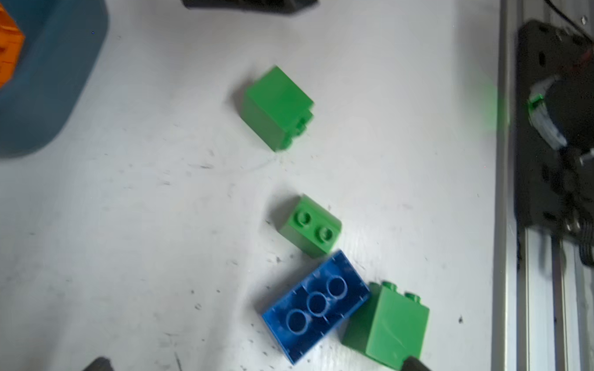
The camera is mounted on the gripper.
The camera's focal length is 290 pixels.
What's the depth to the aluminium rail near (508, 173), in inches? Roughly is fine. Leave out the unit. Answer: 11
What is the distance between the camera and the blue brick near (315, 311), in inches? Roughly is fine. Leave out the unit. Answer: 7
Compute the depth of pixel (3, 140) in camera coordinates. [inches] Roughly is fine. Leave out the unit. Answer: 6
